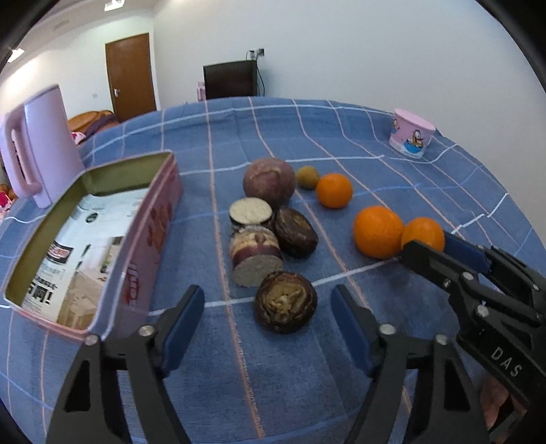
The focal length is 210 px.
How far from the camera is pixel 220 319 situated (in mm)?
120

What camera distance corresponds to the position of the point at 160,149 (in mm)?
312

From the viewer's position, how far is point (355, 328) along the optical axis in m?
0.074

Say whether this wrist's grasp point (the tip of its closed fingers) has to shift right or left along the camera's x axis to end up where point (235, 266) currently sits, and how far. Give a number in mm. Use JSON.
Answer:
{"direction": "left", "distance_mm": 19}

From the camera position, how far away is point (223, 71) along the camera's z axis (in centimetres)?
137.0

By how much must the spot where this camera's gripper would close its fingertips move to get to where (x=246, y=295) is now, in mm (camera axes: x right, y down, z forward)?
(-13, 6, 3)

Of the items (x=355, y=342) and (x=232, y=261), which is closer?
(x=355, y=342)

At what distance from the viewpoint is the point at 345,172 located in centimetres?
25.6

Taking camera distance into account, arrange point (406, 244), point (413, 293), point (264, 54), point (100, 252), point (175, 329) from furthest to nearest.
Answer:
point (264, 54)
point (100, 252)
point (413, 293)
point (406, 244)
point (175, 329)

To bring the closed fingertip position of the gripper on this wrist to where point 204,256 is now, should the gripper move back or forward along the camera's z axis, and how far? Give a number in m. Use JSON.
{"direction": "forward", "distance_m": 0.026}

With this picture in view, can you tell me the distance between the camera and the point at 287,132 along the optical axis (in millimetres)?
353

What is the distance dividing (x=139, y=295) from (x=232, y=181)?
160 mm

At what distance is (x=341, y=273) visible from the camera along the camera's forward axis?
146 mm

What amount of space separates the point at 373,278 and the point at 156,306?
0.160m

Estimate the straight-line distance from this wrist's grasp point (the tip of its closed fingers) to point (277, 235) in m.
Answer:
0.038

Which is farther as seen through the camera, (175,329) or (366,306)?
(366,306)

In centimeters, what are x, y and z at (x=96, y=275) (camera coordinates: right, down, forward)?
(-14.9, 3.7, 13.5)

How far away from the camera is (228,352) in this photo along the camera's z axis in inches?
4.14

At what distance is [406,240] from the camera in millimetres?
118

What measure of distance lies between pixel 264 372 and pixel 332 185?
0.540 feet

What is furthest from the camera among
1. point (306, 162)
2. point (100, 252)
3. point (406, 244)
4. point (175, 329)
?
point (306, 162)

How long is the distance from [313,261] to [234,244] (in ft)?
0.201

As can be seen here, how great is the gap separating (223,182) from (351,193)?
140mm

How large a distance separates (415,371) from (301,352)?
0.082 m

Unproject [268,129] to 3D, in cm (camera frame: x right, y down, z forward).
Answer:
(0.3, -19.2, 35.1)

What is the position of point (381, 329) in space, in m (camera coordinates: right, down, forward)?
(0.045, 0.038, 0.067)

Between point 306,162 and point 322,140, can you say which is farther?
point 322,140
